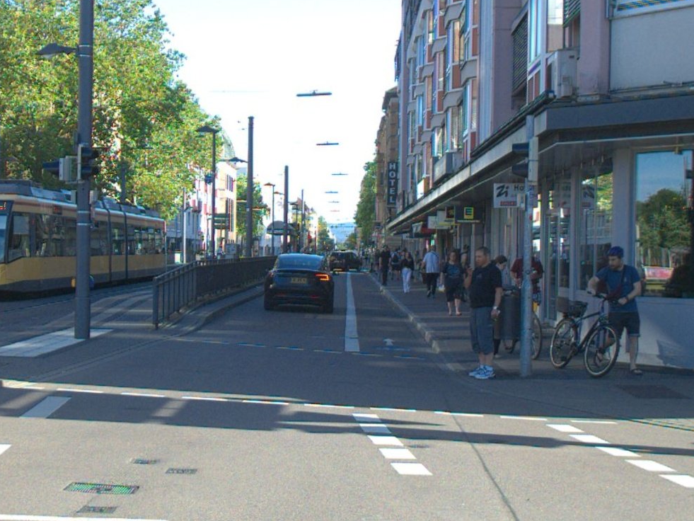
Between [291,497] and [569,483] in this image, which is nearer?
[291,497]

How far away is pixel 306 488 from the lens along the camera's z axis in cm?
778

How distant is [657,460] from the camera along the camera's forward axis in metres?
9.74

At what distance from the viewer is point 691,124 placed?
52.9 ft

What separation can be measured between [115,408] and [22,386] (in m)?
1.85

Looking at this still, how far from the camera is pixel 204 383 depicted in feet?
44.7

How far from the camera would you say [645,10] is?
1702cm

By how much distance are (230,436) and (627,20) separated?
1025 centimetres

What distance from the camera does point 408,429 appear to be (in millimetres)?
10806

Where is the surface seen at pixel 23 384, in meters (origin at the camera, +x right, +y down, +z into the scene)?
(-3.65, 1.34, 12.66)

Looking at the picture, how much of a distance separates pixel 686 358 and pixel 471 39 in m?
19.8

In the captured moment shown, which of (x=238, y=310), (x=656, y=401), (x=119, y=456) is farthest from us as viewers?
(x=238, y=310)

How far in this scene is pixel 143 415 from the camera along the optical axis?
35.1ft

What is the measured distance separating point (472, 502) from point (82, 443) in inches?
134

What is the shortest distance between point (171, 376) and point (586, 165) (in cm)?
987

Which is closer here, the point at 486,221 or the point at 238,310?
the point at 238,310

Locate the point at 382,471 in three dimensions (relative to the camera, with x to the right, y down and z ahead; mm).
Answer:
(260, 1487, 8546)

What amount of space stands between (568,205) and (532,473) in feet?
54.1

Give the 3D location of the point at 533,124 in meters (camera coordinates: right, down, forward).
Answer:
(2.58, -1.80, 16.21)

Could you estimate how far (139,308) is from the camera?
25.2 m

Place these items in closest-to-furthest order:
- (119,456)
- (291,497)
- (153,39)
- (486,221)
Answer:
(291,497) → (119,456) → (486,221) → (153,39)

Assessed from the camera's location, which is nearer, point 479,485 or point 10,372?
point 479,485

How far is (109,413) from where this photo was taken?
10.9 metres
